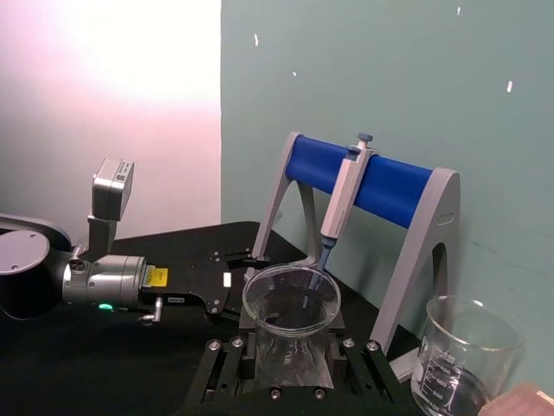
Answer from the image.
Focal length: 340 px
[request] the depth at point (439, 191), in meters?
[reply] 0.341
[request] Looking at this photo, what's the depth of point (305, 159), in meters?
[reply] 0.532
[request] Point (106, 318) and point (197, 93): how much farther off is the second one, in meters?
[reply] 0.480
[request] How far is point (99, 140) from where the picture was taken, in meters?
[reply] 0.912
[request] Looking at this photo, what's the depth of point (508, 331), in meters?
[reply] 0.367
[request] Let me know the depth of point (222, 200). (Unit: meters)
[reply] 1.121
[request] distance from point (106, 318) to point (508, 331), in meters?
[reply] 0.524
